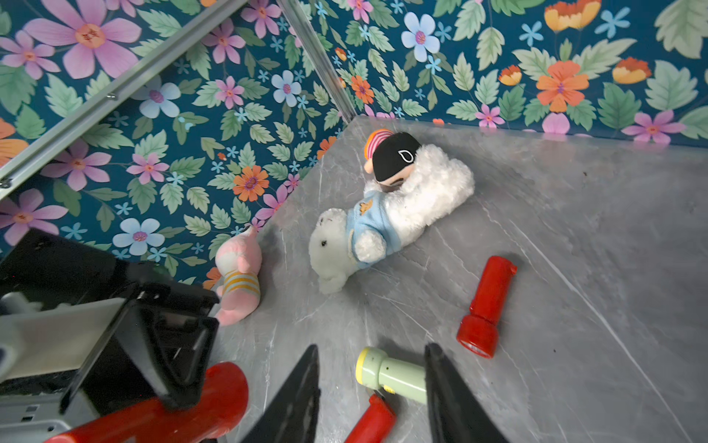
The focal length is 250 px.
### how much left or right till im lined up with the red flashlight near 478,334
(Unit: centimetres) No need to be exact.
right: 13

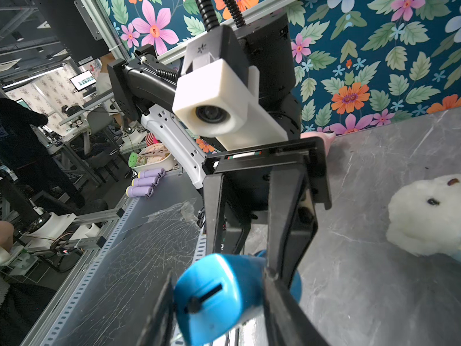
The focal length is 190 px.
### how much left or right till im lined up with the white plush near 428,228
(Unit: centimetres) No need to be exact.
right: 31

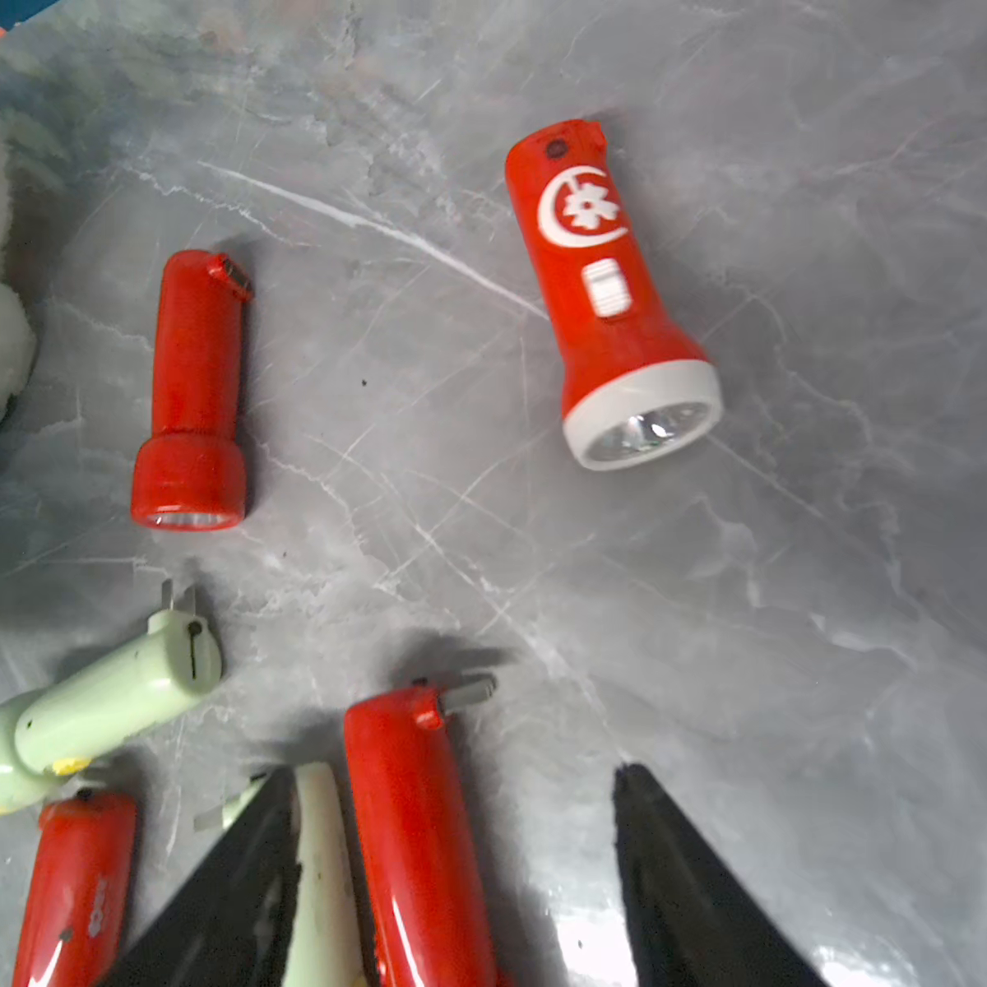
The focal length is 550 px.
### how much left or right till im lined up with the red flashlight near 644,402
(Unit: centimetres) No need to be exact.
right: 6

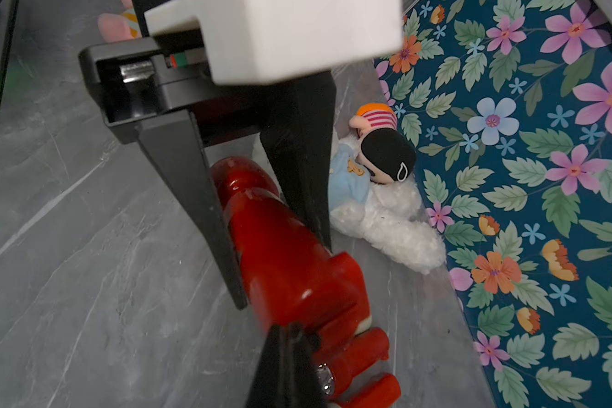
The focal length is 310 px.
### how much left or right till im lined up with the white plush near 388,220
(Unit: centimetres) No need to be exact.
right: 16

